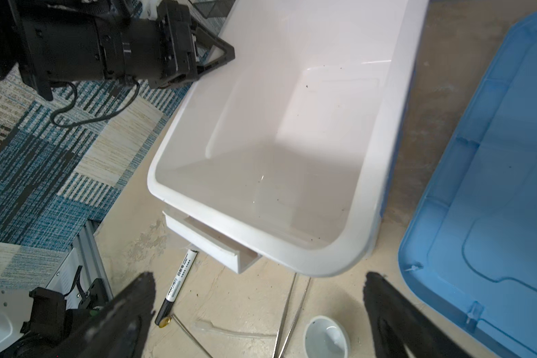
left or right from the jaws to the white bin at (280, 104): right
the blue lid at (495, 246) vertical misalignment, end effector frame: down: 7.4 centimeters
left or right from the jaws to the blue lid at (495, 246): right
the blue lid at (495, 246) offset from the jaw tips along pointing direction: 8.9 centimeters
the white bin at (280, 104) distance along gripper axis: 31.2 centimeters
